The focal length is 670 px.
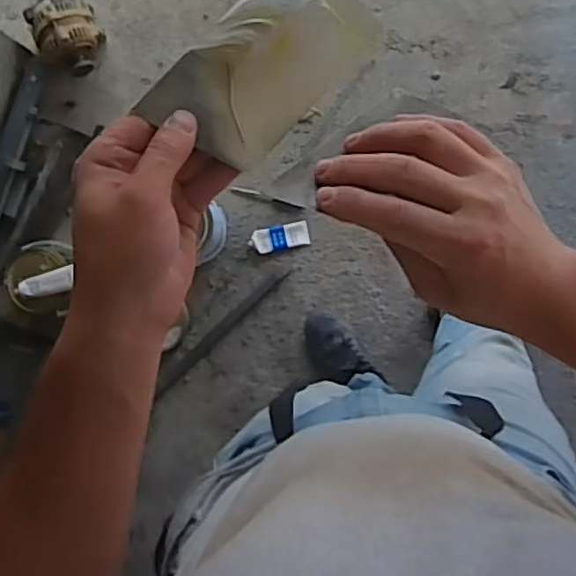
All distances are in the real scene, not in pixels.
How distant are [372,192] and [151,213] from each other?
11.7cm

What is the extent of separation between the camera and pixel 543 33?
1511 millimetres

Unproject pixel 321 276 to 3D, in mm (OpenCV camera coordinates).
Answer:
(74, -32, 1605)

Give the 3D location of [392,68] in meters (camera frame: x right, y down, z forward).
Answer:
(0.240, -0.513, 1.536)

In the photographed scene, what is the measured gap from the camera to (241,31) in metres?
0.365

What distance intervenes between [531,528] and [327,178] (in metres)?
0.213

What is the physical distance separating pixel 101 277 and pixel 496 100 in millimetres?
1349

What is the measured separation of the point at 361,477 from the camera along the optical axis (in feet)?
1.397

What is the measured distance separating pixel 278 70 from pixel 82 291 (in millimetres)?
166

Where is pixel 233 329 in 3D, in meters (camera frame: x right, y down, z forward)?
(-0.129, 0.091, 1.580)

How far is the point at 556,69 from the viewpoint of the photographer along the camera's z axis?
151.8 centimetres

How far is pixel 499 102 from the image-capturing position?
59.37 inches

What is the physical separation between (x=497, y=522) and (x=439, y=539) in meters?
0.035

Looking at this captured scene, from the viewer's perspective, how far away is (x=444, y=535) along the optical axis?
37.5 centimetres

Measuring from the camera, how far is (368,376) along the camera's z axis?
1.429m

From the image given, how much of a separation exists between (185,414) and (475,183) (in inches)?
51.81

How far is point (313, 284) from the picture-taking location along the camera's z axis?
1603 millimetres

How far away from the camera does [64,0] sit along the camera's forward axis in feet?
4.833
